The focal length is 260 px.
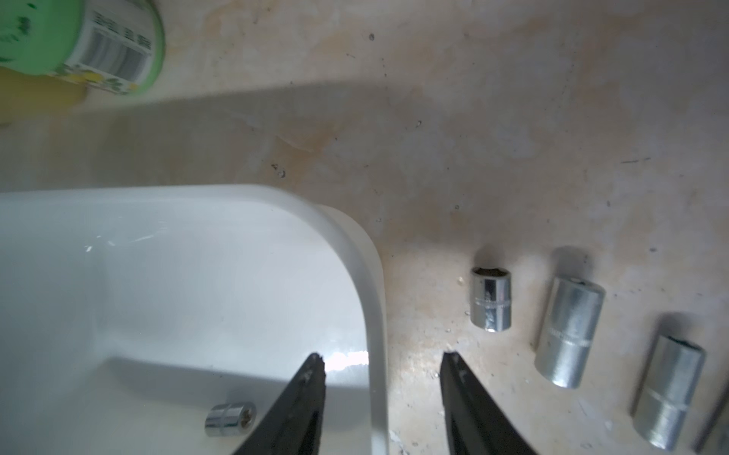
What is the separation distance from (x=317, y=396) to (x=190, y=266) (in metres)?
0.132

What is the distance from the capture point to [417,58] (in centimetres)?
13.5

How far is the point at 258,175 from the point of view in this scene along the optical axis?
0.158m

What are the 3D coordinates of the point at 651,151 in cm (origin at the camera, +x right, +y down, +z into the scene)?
(13.0, -3.1, 12.0)

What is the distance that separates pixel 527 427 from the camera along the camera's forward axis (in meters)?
0.143

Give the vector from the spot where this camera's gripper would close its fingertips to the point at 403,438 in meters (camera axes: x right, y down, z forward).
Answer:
(0.018, 0.074, 0.063)

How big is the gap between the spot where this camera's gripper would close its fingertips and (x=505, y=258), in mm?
87

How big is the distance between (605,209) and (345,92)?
14.5cm

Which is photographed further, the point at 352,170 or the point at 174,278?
the point at 174,278

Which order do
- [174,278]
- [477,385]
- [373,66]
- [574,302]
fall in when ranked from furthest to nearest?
[174,278]
[373,66]
[574,302]
[477,385]

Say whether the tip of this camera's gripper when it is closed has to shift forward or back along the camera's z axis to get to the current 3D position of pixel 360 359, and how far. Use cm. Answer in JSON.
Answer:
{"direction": "forward", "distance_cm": 6.1}

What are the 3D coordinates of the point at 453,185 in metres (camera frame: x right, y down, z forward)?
(0.043, -0.019, 0.138)

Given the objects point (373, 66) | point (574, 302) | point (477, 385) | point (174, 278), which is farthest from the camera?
point (174, 278)

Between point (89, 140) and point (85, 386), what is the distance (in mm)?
161

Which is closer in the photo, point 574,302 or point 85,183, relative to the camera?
point 574,302

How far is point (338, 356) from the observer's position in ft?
0.519

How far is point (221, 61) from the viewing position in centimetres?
15.6

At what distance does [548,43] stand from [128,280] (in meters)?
0.291

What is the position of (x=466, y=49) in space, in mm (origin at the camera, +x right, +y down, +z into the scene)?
(47, -82, 130)

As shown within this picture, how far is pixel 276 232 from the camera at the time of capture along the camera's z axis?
0.513ft

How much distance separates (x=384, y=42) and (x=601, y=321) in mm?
177

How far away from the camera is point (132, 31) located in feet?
0.473

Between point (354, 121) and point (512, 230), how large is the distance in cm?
10.2

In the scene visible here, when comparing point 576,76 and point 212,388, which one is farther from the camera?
point 212,388

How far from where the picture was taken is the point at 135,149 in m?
0.174

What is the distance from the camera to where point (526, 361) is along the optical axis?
0.139 meters

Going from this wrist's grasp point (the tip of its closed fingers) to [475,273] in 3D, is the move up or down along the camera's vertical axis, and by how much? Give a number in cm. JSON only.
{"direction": "up", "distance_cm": 2.6}
